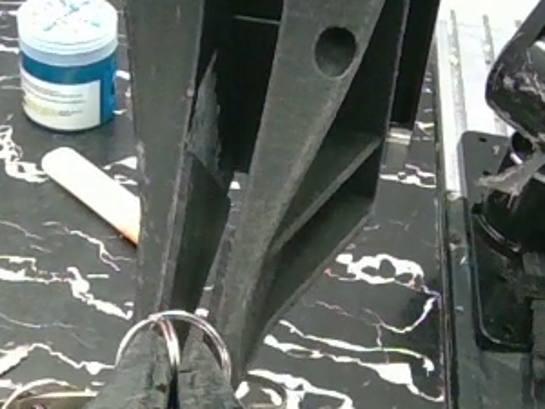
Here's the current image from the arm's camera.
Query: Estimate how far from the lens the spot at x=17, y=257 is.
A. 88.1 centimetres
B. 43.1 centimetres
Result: B
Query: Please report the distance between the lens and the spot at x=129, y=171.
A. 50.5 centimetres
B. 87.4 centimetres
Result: A
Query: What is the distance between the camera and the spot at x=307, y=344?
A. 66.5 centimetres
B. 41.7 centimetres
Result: B
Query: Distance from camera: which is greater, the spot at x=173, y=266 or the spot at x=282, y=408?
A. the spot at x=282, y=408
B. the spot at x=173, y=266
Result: A
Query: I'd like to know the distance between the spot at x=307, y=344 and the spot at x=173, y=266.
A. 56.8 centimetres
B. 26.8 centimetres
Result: B
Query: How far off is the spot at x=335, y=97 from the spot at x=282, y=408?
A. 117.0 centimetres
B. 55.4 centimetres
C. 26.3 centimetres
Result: C
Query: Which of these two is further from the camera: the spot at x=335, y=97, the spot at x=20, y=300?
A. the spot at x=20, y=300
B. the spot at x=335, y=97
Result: A
